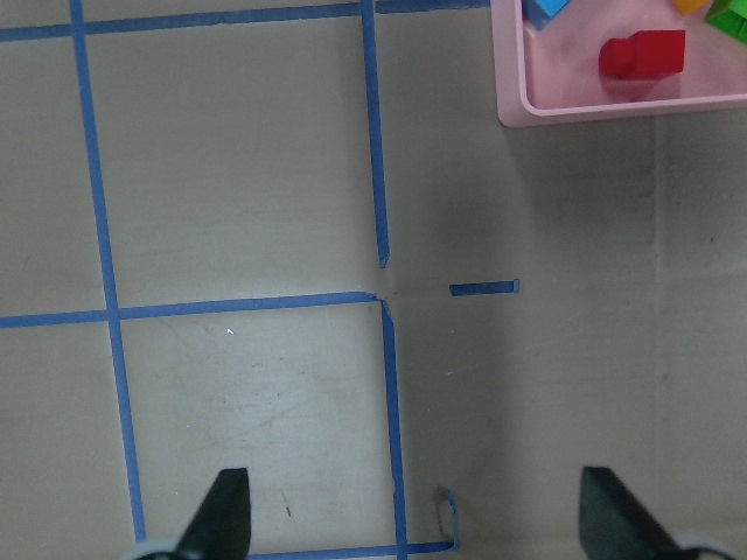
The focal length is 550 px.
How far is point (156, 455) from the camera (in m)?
0.505
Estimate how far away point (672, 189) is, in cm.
47.4
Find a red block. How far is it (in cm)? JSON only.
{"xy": [649, 55], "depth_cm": 43.4}
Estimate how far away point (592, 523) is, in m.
0.131
